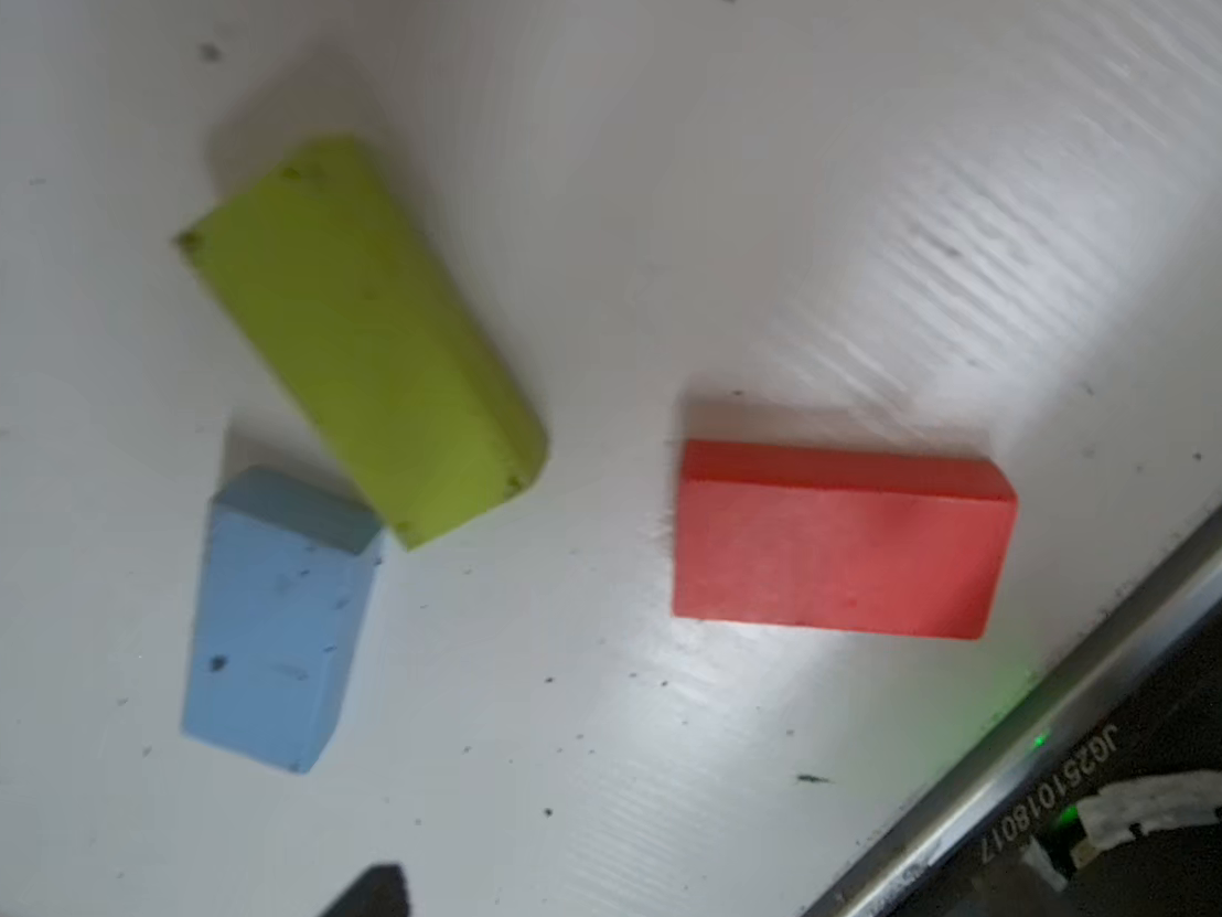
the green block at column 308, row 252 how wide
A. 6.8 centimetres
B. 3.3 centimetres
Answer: B.
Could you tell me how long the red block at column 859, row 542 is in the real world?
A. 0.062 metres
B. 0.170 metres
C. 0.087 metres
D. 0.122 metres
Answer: A.
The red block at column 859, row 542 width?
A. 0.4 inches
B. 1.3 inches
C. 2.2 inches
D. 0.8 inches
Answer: B.
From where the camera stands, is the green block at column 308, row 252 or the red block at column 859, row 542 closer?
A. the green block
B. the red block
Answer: A.
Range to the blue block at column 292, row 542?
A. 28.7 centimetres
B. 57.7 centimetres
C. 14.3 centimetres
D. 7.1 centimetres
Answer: C.
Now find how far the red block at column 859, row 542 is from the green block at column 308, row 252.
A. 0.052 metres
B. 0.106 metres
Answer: B.
